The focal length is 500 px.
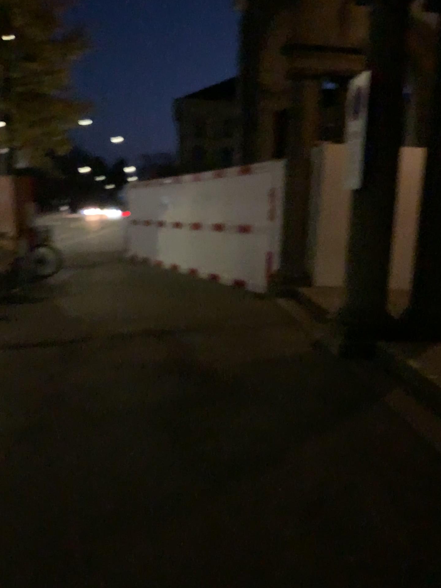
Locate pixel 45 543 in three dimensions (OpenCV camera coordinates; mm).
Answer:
(-714, 1017, 2045)

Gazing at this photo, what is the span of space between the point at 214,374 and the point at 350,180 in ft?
7.10

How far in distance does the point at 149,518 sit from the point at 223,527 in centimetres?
33

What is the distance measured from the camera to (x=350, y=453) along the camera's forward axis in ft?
9.35

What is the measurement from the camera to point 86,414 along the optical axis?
3.35m

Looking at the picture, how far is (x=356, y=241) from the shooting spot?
182 inches

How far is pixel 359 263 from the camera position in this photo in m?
4.65

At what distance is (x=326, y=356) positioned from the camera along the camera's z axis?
4.66 m

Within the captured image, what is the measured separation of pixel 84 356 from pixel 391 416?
2.75m

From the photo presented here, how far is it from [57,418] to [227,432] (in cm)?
113

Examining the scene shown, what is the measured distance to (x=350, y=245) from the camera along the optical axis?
15.3 feet

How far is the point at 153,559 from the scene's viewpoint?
1947 mm

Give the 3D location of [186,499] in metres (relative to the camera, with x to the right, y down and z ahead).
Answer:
(-0.16, 0.97, 2.36)

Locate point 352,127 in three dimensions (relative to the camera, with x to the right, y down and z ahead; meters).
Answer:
(1.19, -1.50, 4.50)

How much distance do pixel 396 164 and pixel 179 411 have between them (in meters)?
2.98

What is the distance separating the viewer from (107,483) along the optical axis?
8.16ft

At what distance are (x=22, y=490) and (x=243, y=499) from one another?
1071mm

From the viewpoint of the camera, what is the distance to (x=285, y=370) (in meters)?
4.30
